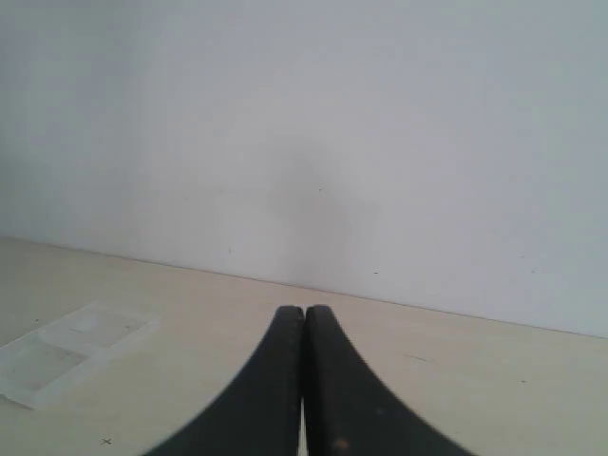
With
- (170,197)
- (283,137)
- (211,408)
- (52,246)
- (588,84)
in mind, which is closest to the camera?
(211,408)

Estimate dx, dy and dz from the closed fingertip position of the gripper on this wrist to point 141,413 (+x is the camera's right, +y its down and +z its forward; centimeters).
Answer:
(-16.1, 17.2, 35.3)

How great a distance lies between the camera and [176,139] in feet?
2.61

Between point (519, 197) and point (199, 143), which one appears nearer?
point (519, 197)

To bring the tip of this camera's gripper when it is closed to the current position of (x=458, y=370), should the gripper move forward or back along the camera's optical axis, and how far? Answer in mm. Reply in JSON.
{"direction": "forward", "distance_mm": 445}

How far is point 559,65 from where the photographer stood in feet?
1.86

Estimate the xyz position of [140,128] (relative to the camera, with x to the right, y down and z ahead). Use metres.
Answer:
(-0.281, -0.141, 0.816)

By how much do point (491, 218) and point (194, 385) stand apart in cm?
43.8

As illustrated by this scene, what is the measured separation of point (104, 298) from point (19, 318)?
11.2cm

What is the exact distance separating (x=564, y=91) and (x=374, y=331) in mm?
387

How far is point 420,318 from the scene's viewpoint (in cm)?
69.1

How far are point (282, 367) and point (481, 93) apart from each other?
0.60m

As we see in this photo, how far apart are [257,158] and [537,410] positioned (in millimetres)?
502

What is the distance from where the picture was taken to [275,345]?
94 millimetres

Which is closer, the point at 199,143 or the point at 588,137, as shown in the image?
the point at 588,137

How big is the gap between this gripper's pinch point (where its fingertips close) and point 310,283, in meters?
0.67

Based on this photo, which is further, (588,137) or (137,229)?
(137,229)

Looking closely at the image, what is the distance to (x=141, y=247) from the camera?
891 mm

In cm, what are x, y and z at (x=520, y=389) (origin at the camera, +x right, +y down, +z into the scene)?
(24.6, 20.2, 53.3)

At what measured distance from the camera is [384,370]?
0.56 metres

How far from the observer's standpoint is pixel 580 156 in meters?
0.58

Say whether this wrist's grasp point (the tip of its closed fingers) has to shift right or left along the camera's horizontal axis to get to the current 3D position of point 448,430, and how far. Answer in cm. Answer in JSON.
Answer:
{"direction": "right", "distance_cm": 14.4}

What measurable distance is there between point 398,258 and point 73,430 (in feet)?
1.54

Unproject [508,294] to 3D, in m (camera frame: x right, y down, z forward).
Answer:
(0.292, 0.119, 0.667)

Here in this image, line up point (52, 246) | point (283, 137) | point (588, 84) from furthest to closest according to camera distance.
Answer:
1. point (52, 246)
2. point (283, 137)
3. point (588, 84)

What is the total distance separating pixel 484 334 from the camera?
0.65 metres

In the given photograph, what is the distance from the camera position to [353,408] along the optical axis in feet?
0.24
